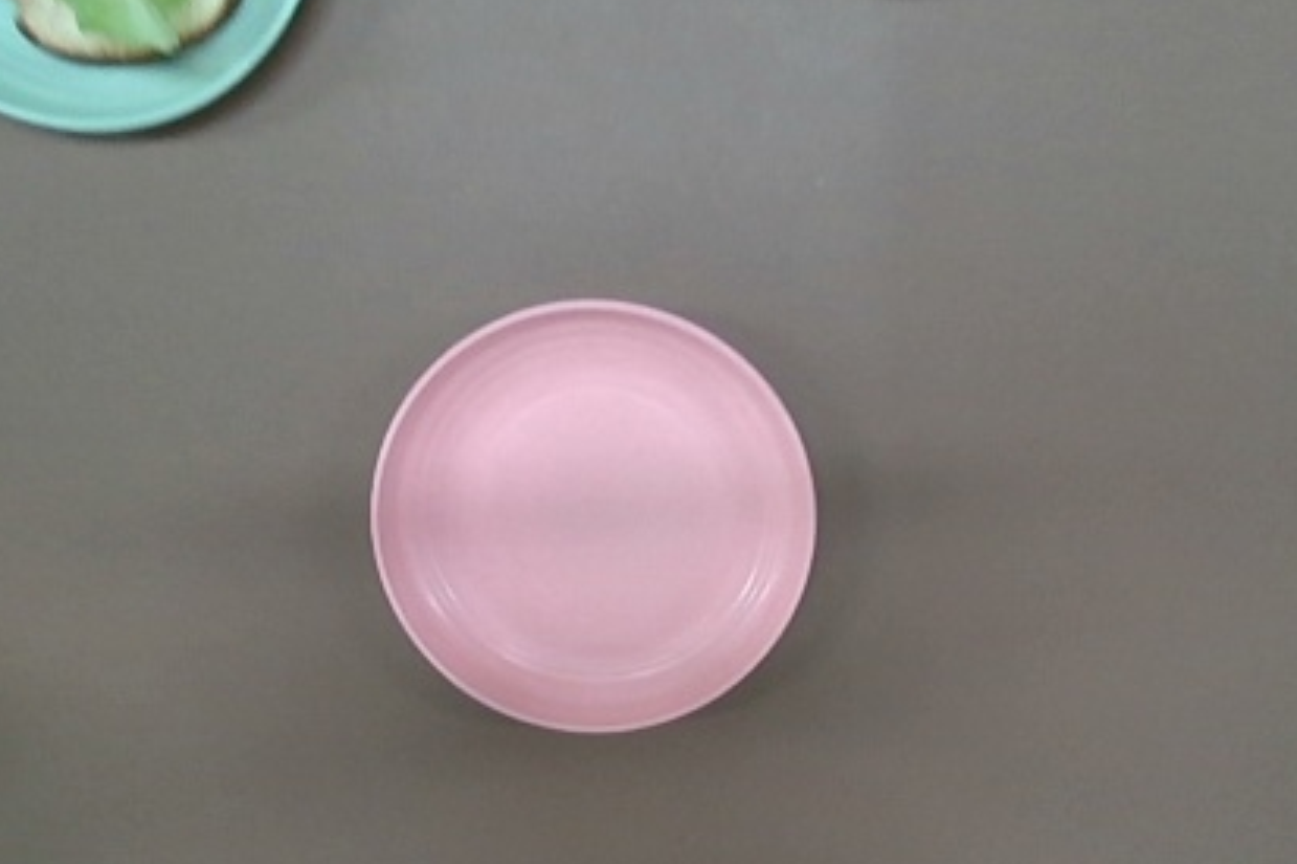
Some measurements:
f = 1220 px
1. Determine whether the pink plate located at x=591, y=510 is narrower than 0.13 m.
Nope
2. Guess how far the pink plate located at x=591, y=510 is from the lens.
Around 56.6 cm
